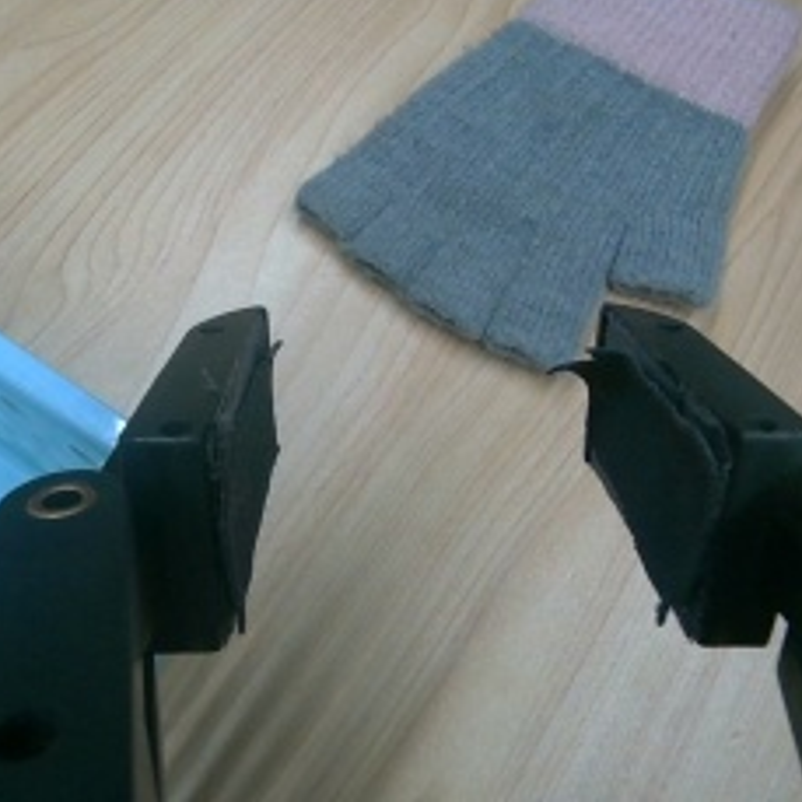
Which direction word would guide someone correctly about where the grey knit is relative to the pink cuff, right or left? Left
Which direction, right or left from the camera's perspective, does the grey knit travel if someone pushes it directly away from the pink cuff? Left
